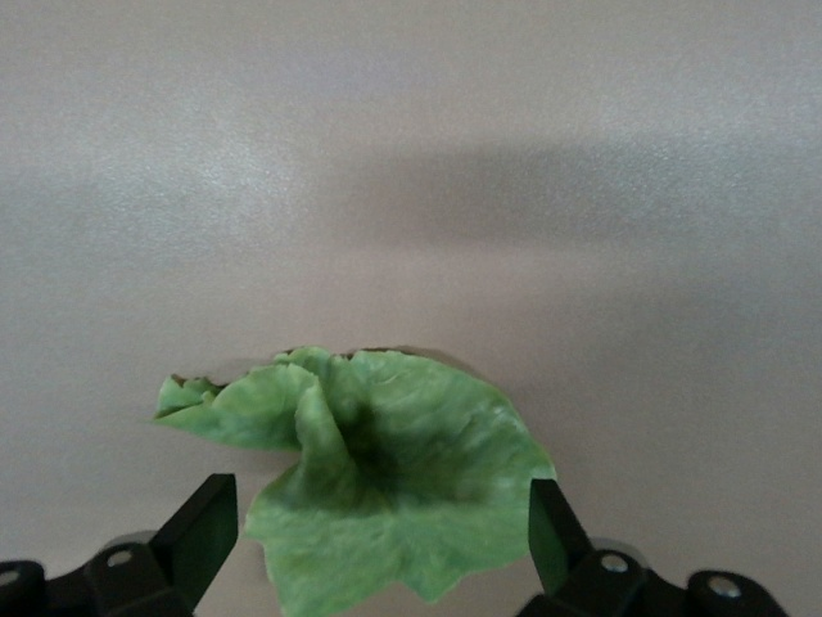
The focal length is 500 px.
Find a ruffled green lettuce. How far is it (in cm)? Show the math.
Position in the image: (406, 487)
Edges: (334, 355), (386, 584)
Size in the image = √((386 - 334)² + (584 - 355)²) = 235 px
Actual size ≈ 8.9 cm
Distance = focal length · actual size / size in the image = 500 · 8.9 / 235 = 18.9 cm
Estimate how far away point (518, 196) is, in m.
0.17
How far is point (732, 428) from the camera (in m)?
0.19
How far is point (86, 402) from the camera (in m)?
0.18
